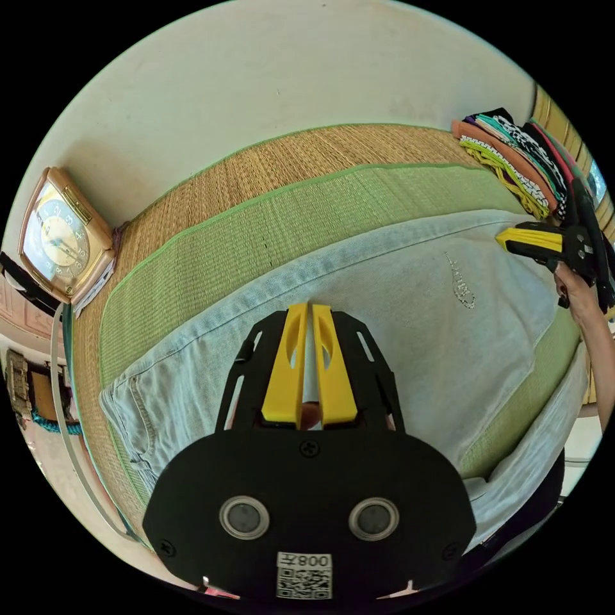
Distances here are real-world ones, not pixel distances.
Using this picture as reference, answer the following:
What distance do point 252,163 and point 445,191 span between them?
15.58 inches

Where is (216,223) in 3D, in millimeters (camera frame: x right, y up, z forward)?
(-154, 149, 255)

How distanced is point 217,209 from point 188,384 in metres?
0.29

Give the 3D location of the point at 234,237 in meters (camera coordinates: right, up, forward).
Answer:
(-0.111, 0.111, 0.241)

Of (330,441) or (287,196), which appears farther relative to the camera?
(287,196)

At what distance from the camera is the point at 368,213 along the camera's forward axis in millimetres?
231

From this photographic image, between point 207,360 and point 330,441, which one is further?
point 207,360

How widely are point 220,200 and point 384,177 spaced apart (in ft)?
0.99

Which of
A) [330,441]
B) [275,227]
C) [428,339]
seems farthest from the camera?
[275,227]

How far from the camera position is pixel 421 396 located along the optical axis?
159 millimetres

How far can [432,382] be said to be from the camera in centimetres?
16.2

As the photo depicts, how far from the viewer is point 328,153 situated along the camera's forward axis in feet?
0.92

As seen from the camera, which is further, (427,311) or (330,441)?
(427,311)

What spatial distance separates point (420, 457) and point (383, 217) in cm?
27.0

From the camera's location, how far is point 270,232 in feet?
0.77

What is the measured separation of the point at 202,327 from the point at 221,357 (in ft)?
0.15

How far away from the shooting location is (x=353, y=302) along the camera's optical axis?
19.4cm

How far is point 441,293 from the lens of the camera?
18.6cm

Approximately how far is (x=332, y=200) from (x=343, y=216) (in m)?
0.04

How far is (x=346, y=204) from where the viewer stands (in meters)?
0.24

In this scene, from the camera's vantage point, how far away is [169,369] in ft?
0.61

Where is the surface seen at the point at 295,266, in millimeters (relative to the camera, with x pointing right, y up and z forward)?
(-17, 53, 204)

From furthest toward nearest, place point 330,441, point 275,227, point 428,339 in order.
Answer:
point 275,227, point 428,339, point 330,441
